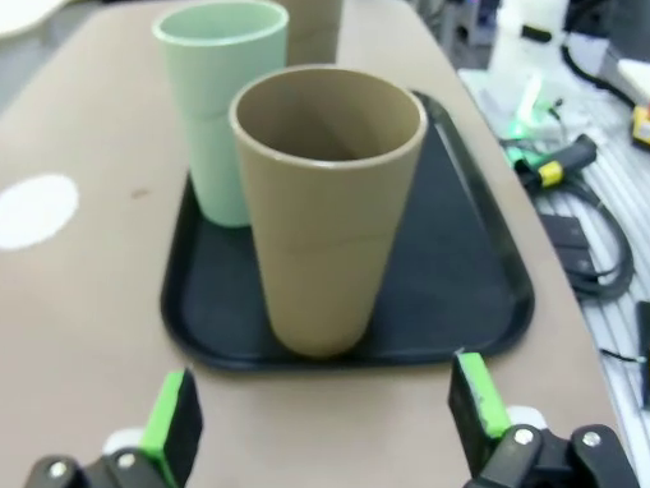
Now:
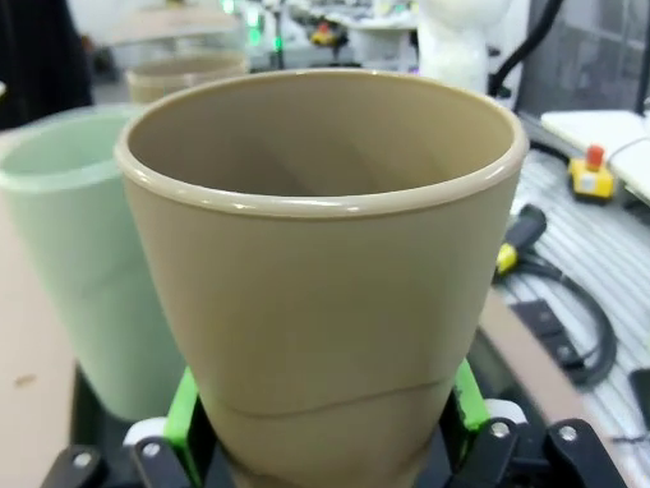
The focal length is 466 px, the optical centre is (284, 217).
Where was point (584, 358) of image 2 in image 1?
[599, 275]
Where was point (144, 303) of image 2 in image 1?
hidden
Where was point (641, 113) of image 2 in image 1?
out of view
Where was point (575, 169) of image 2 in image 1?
[637, 116]
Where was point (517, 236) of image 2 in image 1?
[568, 159]
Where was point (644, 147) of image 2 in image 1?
out of view
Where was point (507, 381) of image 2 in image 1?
[506, 248]
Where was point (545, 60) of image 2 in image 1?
out of view
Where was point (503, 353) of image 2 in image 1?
[511, 230]
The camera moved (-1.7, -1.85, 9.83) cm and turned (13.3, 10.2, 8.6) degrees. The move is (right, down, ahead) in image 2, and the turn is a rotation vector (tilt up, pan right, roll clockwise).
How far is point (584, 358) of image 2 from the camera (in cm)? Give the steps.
Match in image 1: (599, 275)
Lens distortion: too large to triangulate
Depth by eye ≈ 42.0 cm
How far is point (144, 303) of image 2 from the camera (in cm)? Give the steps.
Match in image 1: hidden, so can't triangulate
Depth by eye ≈ 20.1 cm
